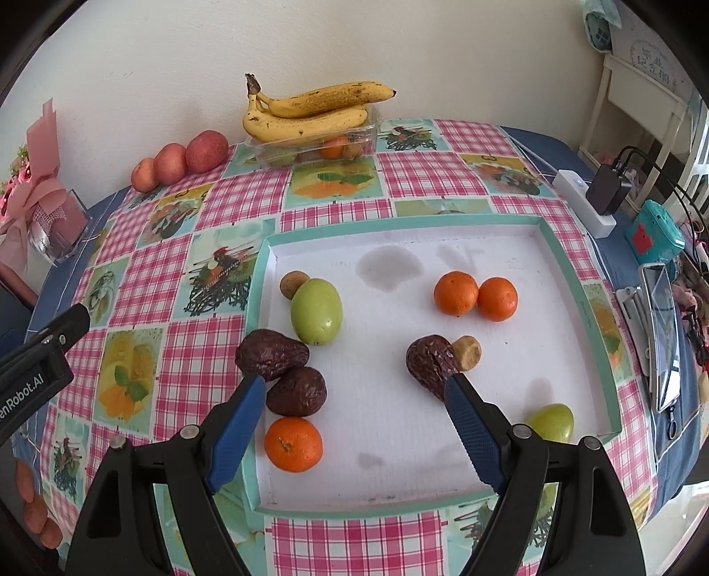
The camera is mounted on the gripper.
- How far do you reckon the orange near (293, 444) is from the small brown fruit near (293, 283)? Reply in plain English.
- I'd say 123mm.
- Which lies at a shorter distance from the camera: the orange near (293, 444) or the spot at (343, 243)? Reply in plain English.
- That's the orange near (293, 444).
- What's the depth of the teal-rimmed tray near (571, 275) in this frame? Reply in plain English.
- Approximately 194mm.
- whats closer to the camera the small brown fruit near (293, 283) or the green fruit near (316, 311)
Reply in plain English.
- The green fruit.
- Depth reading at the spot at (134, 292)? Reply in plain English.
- Approximately 262mm.
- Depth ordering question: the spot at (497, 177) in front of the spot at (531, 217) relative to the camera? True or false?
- false
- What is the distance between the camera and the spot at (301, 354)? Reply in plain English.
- That's 185mm.
